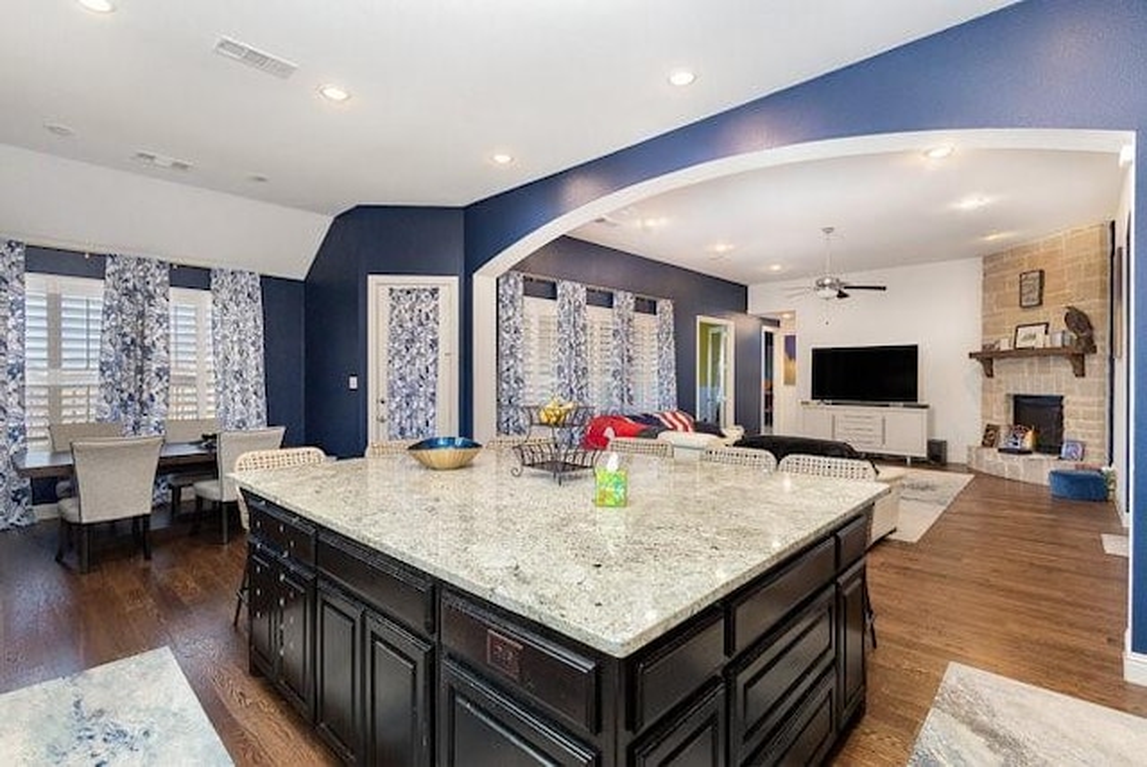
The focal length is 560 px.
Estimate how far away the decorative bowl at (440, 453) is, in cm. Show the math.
Opposite edges: (408, 451), (481, 448)
Physical size ≈ 35.2 cm
Size in pixels = √((481 − 408)² + (451 − 448)²) = 73 px
Distance = focal length × physical size / size in pixels = 560 × 35.2 / 73 = 270.0 cm
